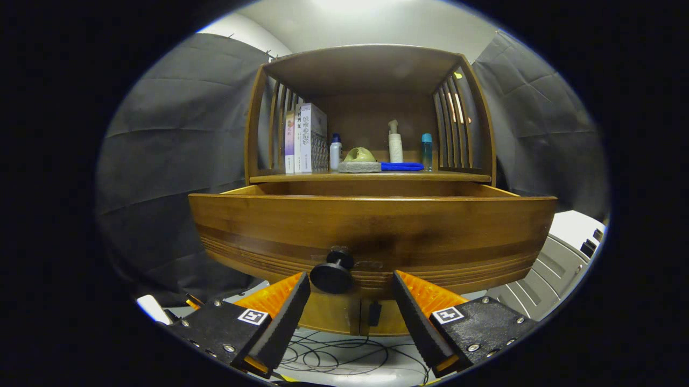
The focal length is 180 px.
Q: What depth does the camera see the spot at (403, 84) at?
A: 48.1cm
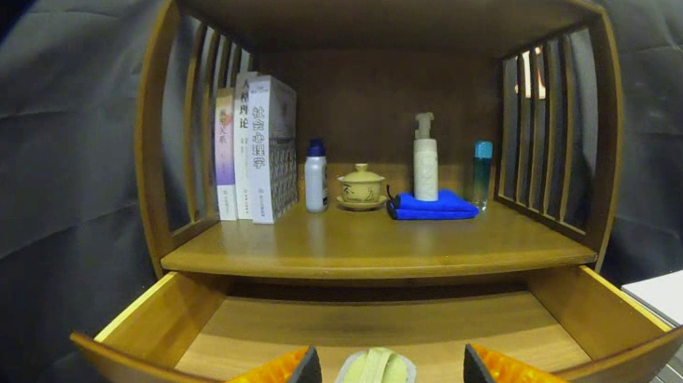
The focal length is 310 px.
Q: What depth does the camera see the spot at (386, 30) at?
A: 46.9cm
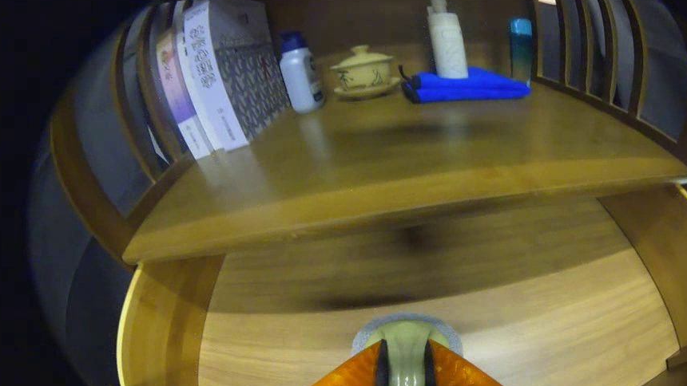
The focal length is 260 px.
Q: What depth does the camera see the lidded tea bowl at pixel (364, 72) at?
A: 28.1cm
